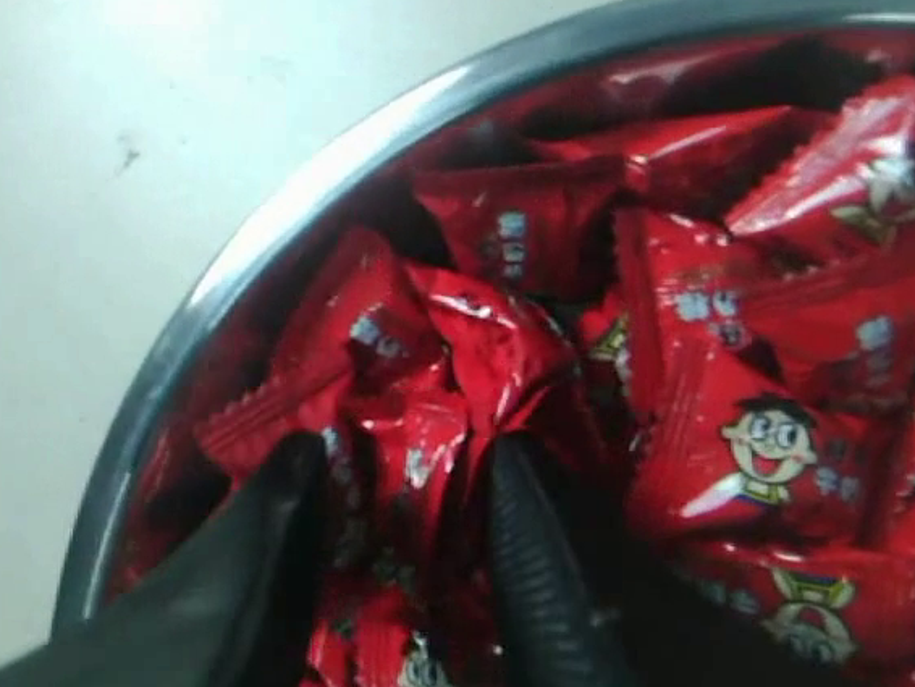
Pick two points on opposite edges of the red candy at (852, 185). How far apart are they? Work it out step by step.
Real span: about 1.7 cm
Opposite edges: (812, 142), (896, 232)
Span in pixels = sqrt((896 - 812)^2 + (232 - 142)^2) = 123 px
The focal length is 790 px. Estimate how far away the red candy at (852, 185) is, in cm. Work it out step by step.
Depth = focal length * real span / span in pixels = 790 * 1.7 / 123 = 10.9 cm
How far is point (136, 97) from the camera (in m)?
0.184
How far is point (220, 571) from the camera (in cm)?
7.8
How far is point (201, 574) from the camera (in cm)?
7.7
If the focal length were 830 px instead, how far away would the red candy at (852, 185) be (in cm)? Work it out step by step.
Depth = focal length * real span / span in pixels = 830 * 1.7 / 123 = 11.5 cm
